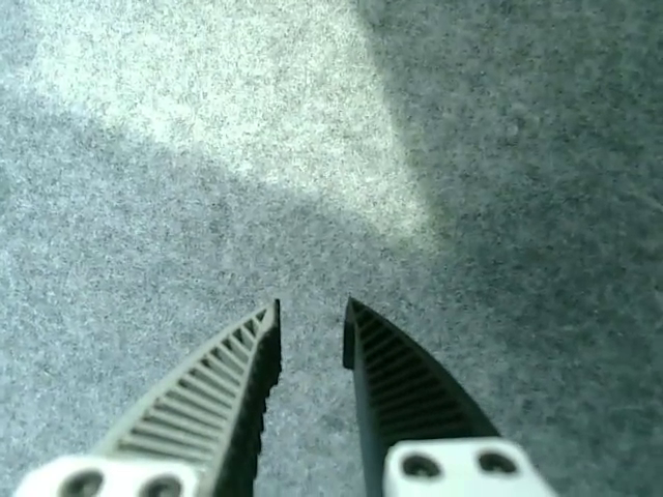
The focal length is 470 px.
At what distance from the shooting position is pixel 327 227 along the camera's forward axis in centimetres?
22.0

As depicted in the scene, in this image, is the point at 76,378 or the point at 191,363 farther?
the point at 76,378

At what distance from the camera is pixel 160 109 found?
24.7cm

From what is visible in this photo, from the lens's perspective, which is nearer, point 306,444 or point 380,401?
point 380,401

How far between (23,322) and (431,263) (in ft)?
0.735

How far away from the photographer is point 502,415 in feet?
0.669

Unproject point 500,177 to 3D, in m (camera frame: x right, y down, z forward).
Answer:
(0.074, -0.033, 0.206)

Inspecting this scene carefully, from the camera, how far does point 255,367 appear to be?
0.106 m

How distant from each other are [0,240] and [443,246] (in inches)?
9.56

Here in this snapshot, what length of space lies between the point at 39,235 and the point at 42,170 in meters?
0.037

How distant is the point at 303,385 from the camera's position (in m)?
0.219

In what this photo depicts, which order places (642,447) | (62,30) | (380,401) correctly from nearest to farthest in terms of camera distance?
1. (380,401)
2. (642,447)
3. (62,30)

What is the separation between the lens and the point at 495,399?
205mm

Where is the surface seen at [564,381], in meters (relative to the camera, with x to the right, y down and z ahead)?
(0.099, 0.054, 0.200)

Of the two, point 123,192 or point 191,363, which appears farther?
point 123,192

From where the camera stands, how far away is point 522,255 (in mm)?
204

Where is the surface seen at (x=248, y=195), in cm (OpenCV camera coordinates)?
(-4.1, -2.9, 23.2)

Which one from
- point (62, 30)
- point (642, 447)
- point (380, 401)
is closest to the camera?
point (380, 401)

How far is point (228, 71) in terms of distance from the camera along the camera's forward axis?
239mm

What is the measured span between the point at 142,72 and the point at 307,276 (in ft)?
0.470

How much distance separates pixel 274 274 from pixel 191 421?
14.0 centimetres

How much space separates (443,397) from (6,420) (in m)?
0.274

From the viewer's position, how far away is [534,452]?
0.658 feet
